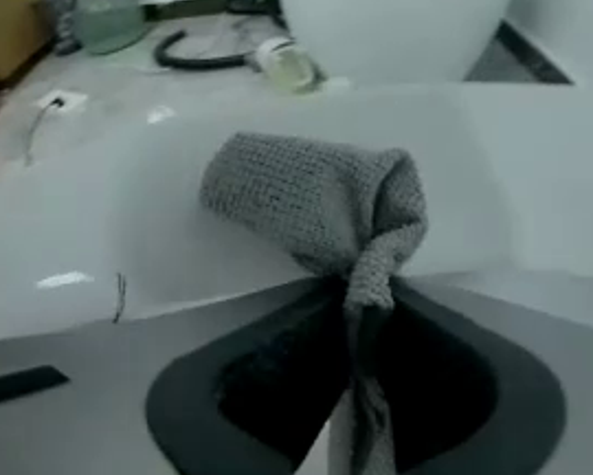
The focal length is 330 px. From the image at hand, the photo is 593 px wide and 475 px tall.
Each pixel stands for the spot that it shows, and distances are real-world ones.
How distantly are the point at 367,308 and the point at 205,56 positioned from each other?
1287 millimetres

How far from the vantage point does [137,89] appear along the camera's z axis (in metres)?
1.045

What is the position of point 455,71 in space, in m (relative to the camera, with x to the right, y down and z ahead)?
(0.435, -0.435, 0.760)

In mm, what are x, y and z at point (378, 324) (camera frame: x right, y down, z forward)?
(23, 26, 101)

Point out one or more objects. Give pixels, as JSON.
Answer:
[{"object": "cloth", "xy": [317, 190]}]

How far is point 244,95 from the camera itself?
0.936 meters

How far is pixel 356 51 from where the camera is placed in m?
0.753

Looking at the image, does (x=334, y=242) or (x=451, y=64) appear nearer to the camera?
(x=334, y=242)

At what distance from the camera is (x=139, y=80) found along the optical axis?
108.1 cm

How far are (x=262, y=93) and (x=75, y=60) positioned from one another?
102.3cm

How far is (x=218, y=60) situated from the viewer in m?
1.042

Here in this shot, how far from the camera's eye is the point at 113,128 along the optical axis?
92.5cm

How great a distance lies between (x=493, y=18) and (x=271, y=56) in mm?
637

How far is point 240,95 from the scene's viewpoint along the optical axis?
0.939 m

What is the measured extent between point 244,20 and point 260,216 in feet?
4.936

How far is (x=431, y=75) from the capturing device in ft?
2.559
